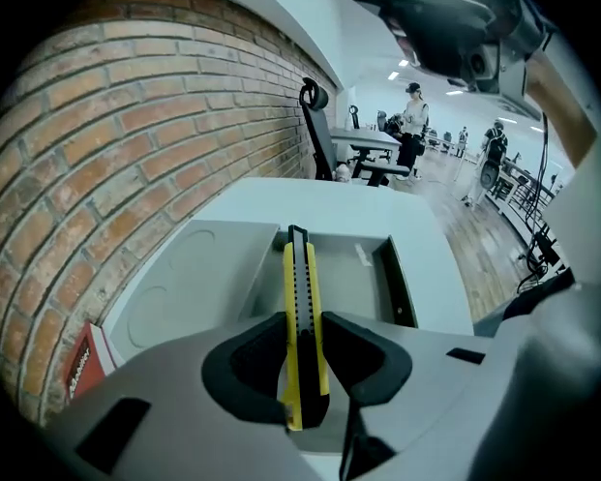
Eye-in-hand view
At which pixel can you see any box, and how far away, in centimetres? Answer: (x=404, y=291), 13.5 cm
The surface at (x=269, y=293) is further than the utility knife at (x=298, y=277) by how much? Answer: 6.0 cm
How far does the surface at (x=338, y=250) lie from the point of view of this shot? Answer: 21.5 cm
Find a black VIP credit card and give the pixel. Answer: not in frame
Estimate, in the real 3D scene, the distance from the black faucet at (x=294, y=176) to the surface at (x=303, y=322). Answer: can't see any black faucet
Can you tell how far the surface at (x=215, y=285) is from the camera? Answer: 13.6 cm
